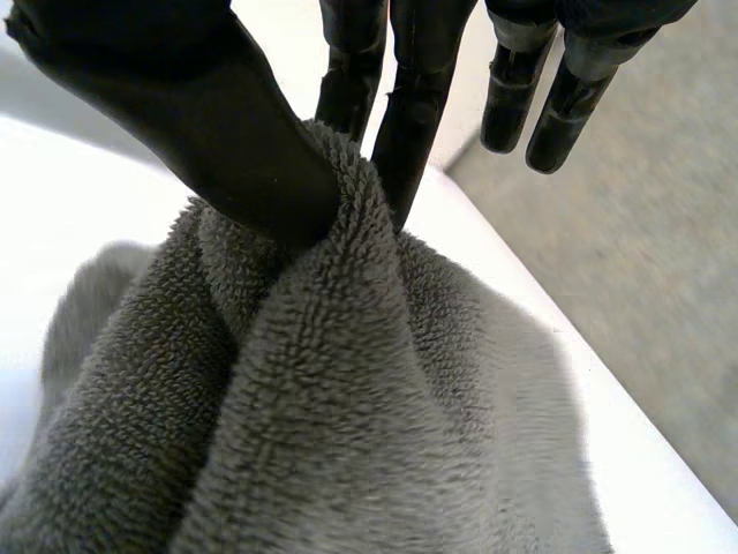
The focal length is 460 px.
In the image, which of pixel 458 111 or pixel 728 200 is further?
pixel 458 111

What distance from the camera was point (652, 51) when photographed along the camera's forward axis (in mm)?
686

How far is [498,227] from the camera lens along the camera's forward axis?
2.744 ft

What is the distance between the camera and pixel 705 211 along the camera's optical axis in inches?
23.46

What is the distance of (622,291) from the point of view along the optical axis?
65.5cm

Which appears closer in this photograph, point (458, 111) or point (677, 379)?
point (677, 379)

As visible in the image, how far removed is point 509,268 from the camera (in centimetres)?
72.6

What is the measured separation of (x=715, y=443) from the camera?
543mm

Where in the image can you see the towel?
(336, 428)

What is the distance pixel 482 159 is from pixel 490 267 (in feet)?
1.003

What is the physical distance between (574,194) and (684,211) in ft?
0.530

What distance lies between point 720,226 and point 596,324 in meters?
0.200

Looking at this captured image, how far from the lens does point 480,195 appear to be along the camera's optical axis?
0.883m

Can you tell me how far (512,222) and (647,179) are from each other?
22.2 cm

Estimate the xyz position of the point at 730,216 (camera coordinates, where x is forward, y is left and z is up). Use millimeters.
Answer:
(574, -467, 73)

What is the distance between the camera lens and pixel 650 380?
23.85 inches

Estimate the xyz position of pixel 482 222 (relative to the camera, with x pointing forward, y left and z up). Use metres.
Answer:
(0.834, -0.216, 0.094)

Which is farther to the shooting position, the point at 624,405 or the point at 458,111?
the point at 458,111
